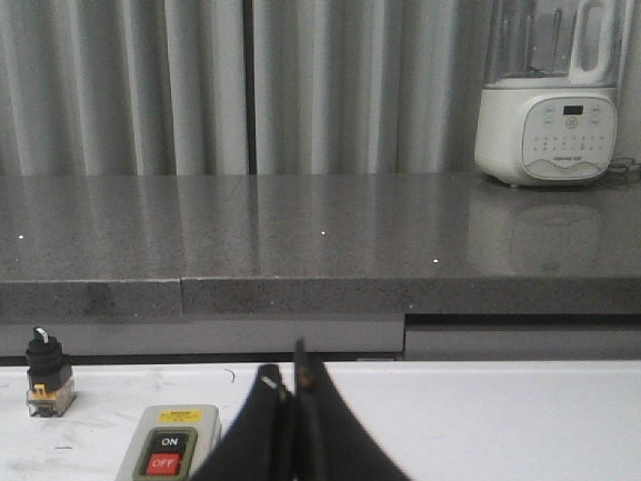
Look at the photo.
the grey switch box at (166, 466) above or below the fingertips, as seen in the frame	below
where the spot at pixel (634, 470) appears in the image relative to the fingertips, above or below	below
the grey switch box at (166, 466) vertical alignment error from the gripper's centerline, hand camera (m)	down 0.172
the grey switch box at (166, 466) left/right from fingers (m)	left 0.076
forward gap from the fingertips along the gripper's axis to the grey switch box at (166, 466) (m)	0.175
